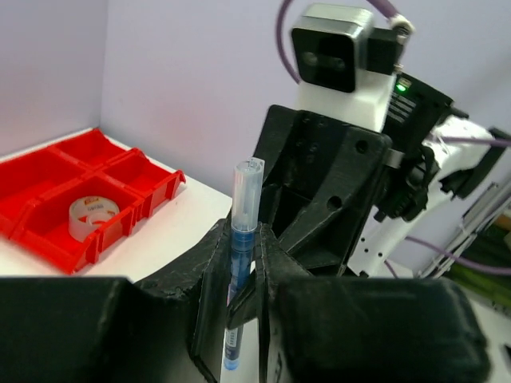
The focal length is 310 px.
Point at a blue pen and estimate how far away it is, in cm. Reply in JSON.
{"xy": [249, 171], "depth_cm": 11.8}
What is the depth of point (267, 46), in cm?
68.9
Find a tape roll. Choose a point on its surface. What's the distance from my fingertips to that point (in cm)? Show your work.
Where the fingertips would meet: pixel (242, 229), depth ≈ 14.9 cm
Tape roll: pixel (89, 211), depth ≈ 59.9 cm
Ahead = object depth - fingertip depth = 59.9 - 14.9 = 45.0 cm
Right of the fingertips ≈ -31.3 cm
Down from the fingertips ≈ 1.7 cm
Total distance = sqrt(ahead^2 + right^2 + down^2) = sqrt(45.0^2 + (-31.3)^2 + 1.7^2) = 54.8 cm
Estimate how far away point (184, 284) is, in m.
0.075
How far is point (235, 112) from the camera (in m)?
0.777
